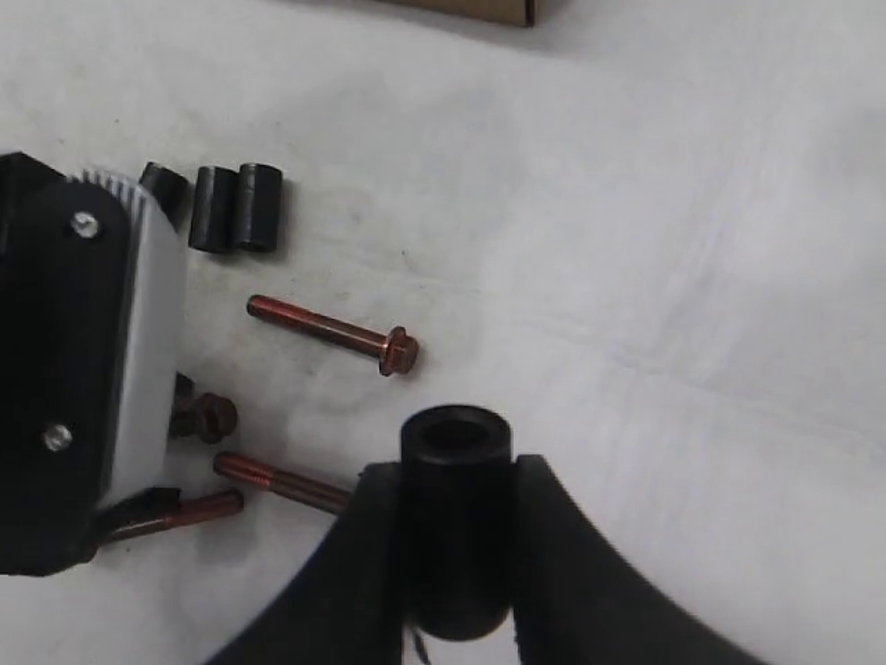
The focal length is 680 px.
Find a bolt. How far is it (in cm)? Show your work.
Position in the image: (334, 334)
Opposite edges: (265, 322), (416, 357)
Size in pixels = sqrt((416 - 265)^2 + (357 - 322)^2) = 155 px
True size ≈ 6.6 cm
Distance from the camera = focal length * true size / size in pixels = 680 * 6.6 / 155 = 29.0 cm
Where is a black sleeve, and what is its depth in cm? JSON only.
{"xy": [456, 532], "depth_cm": 10.3}
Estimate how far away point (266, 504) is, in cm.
28.4
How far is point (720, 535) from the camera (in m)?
0.253
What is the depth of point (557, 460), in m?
0.265
